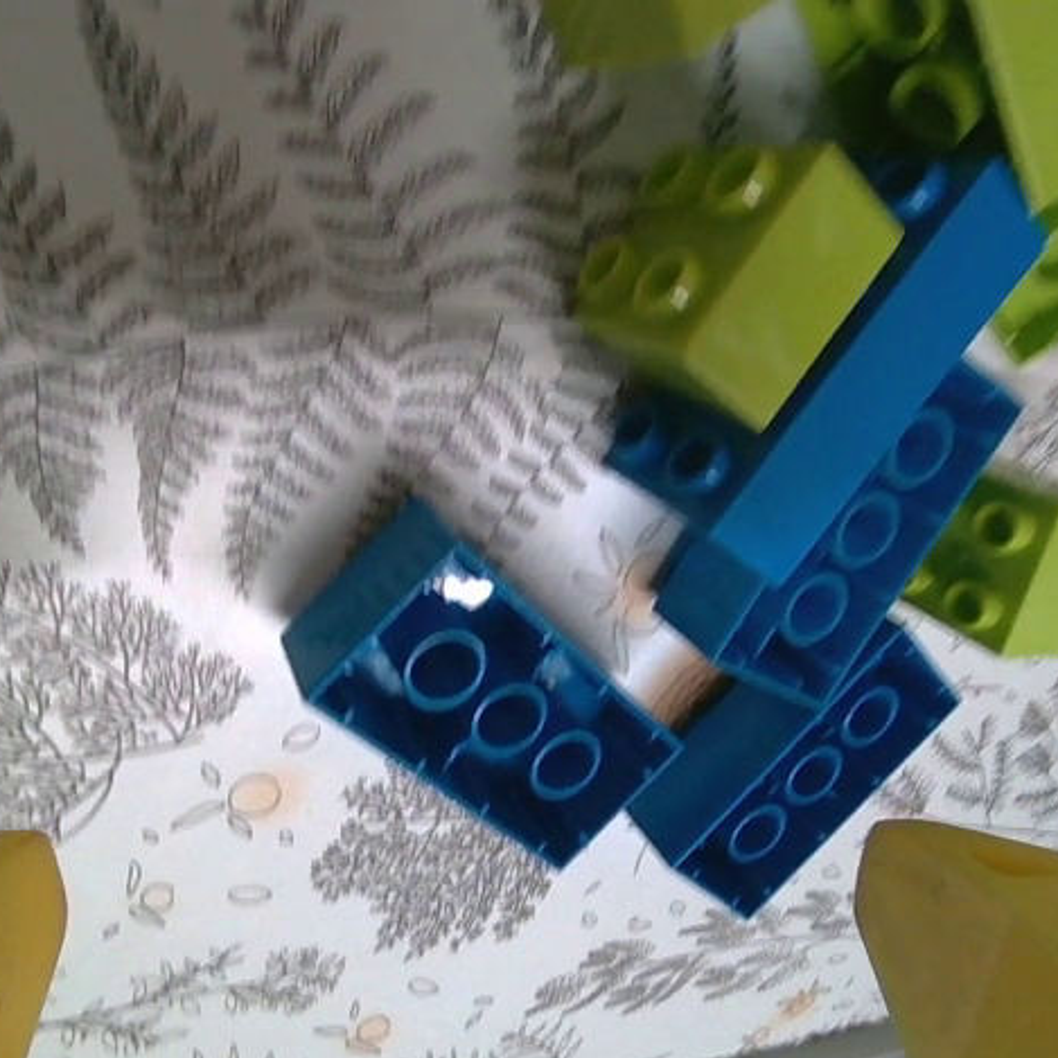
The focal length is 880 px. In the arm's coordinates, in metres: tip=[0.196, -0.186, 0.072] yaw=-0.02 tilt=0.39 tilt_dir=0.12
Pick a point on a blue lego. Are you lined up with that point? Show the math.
Blue lego: at (418, 648)
Where the gripper would land: (354, 683)
Offset right in the picture ≈ 0.009 m
Offset up in the picture ≈ 0.004 m
Picture right, in the arm's axes = (cos(yaw), sin(yaw)) = (cos(-0.02), sin(-0.02)) = (1.000, -0.020)
Picture up, in the arm's axes = (-sin(yaw), cos(yaw)) = (0.020, 1.000)
Move = offset right × picture right + offset up × picture up = 0.009 × (1.000, -0.020) + 0.004 × (0.020, 1.000) = (0.009, 0.004) m
Goal = tip + move = (0.196, -0.186) + (0.009, 0.004) = (0.205, -0.182) m
Length of the move = √(0.009² + 0.004²) = 0.010 m
Lined up (within 0.02 m)? 0.010 < 0.02, so yes
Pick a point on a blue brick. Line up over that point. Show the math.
Blue brick: at (774, 772)
Where the gripper would land: (354, 683)
Offset right in the picture ≈ 0.083 m
Offset up in the picture ≈ -0.041 m
Picture right, in the arm's axes = (cos(yaw), sin(yaw)) = (cos(-0.02), sin(-0.02)) = (1.000, -0.020)
Picture up, in the arm's axes = (-sin(yaw), cos(yaw)) = (0.020, 1.000)
Move = offset right × picture right + offset up × picture up = 0.083 × (1.000, -0.020) + (-0.041) × (0.020, 1.000) = (0.082, -0.043) m
Goal = tip + move = (0.196, -0.186) + (0.082, -0.043) = (0.278, -0.229) m
Length of the move = √(0.082² + (-0.043)²) = 0.093 m
Lined up before the move (within 0.02 m)? 0.093 ≥ 0.02, so no
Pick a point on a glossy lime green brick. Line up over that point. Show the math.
Glossy lime green brick: at (754, 249)
Where the gripper would land: (354, 683)
Offset right in the picture ≈ 0.052 m
Offset up in the picture ≈ 0.059 m
Picture right, in the arm's axes = (cos(yaw), sin(yaw)) = (cos(-0.02), sin(-0.02)) = (1.000, -0.020)
Picture up, in the arm's axes = (-sin(yaw), cos(yaw)) = (0.020, 1.000)
Move = offset right × picture right + offset up × picture up = 0.052 × (1.000, -0.020) + 0.059 × (0.020, 1.000) = (0.053, 0.058) m
Goal = tip + move = (0.196, -0.186) + (0.053, 0.058) = (0.249, -0.128) m
Length of the move = √(0.053² + 0.058²) = 0.079 m
Lined up before the move (within 0.02 m)? 0.079 ≥ 0.02, so no
